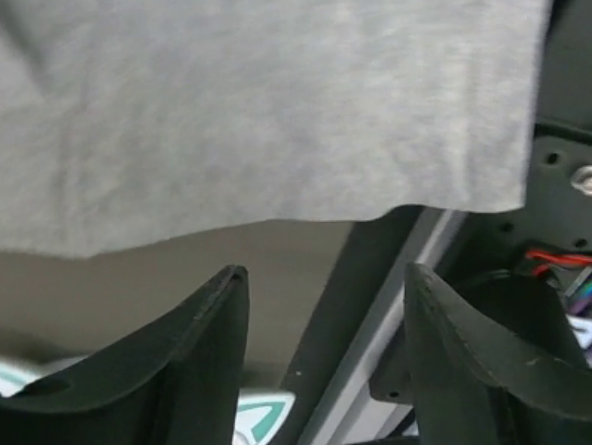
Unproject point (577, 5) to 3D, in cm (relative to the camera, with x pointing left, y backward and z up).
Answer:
(-10.2, -20.2, 7.8)

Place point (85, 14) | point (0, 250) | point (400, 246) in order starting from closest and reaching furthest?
point (85, 14) → point (0, 250) → point (400, 246)

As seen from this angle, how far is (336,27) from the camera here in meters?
0.20

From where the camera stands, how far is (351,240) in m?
0.30

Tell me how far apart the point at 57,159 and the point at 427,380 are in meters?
0.18

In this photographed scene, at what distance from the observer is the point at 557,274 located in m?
0.29

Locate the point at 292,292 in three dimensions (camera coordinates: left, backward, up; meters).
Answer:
(0.002, -0.302, -0.036)

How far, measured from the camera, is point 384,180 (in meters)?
0.25

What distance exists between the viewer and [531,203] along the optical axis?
0.26m

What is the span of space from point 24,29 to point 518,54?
177 mm

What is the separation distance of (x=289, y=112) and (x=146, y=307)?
0.14 m

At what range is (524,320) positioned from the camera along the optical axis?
25.4cm

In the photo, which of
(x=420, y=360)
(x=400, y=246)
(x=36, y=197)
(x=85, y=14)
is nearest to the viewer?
(x=420, y=360)

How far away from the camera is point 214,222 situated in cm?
26.5

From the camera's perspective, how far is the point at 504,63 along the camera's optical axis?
0.21 meters

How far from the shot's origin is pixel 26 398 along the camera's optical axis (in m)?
0.07

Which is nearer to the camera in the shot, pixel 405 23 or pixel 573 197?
pixel 405 23

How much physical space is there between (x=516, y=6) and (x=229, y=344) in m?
0.16

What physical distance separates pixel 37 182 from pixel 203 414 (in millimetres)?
179

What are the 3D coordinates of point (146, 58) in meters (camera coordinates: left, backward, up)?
(0.054, -0.211, 0.060)

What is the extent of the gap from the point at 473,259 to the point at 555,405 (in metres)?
0.22

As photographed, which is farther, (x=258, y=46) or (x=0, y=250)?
(x=0, y=250)

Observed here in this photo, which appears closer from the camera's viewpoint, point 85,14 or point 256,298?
point 85,14
